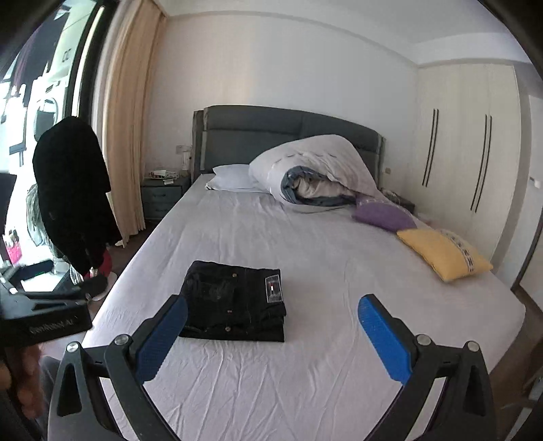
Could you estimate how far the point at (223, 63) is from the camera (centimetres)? About 142.9 centimetres
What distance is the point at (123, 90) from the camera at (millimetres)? About 986 millimetres
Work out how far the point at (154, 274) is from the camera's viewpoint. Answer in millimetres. About 547 millimetres
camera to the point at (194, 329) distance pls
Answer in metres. About 0.386 metres
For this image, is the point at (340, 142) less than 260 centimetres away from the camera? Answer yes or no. Yes
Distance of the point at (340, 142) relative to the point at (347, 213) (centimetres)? About 53.4 centimetres
